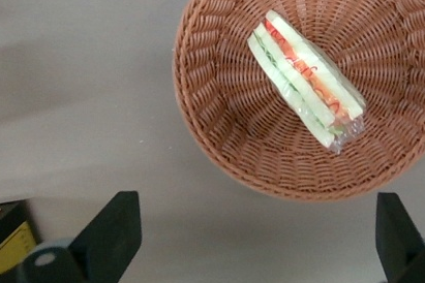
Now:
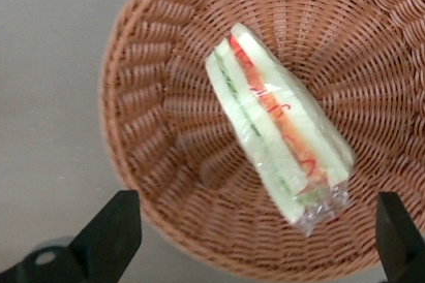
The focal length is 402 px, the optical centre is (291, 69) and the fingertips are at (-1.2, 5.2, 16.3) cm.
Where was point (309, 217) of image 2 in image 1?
[338, 142]
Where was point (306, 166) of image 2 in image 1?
[333, 107]
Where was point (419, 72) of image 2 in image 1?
[410, 35]
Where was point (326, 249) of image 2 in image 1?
[350, 174]
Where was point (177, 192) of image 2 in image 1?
[234, 142]
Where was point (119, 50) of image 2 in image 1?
[185, 38]
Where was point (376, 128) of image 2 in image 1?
[381, 81]
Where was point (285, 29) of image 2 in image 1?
[306, 11]
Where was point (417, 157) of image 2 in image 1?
[413, 100]
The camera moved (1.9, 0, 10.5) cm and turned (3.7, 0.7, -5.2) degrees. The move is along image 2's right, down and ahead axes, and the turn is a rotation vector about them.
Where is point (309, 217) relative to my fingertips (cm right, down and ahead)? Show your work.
Same point in image 1: (338, 142)
Lens distortion: small
Without the rotation = (338, 142) rotated by (-3.7, -0.7, 5.2) degrees = (326, 173)
Shift in y = 173 - 217 = -44 px
Pixels from centre = 173 - 69 = 104 px
Depth = (focal length * move down - pixels from centre * move ahead) / shift = (402 * 0 - 104 * 10.5) / (-44) = (0 - 1092) / (-44) = -1092 / (-44) = 24.8 cm
Right of the camera = (x - centre x) * depth / focal length = (309 - 291) * 24.8 / 402 = 1.1 cm
Down from the camera = (y - centre y) * depth / focal length = (217 - 69) * 24.8 / 402 = 9.1 cm
From the fingertips = (right, down, depth) - fingertips = (1.1, 9.1, 24.8) - (-1.2, 5.2, 16.3) = (2.3, 3.9, 8.5) cm
Would closing now pinch that exact spot? no
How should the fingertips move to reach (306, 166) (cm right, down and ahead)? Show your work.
Same point in image 1: (333, 107)
Lens distortion: small
Without the rotation = (333, 107) rotated by (-3.7, -0.7, 5.2) degrees = (324, 137)
Shift in y = 137 - 166 = -29 px
Pixels from centre = 137 - 69 = 68 px
Depth = (focal length * move down - pixels from centre * move ahead) / shift = (402 * 0 - 68 * 10.5) / (-29) = (0 - 714) / (-29) = -714 / (-29) = 24.6 cm
Right of the camera = (x - centre x) * depth / focal length = (306 - 291) * 24.6 / 402 = 0.9 cm
Down from the camera = (y - centre y) * depth / focal length = (166 - 69) * 24.6 / 402 = 5.9 cm
From the fingertips = (right, down, depth) - fingertips = (0.9, 5.9, 24.6) - (-1.2, 5.2, 16.3) = (2.1, 0.7, 8.3) cm
Would closing now pinch that exact spot? no
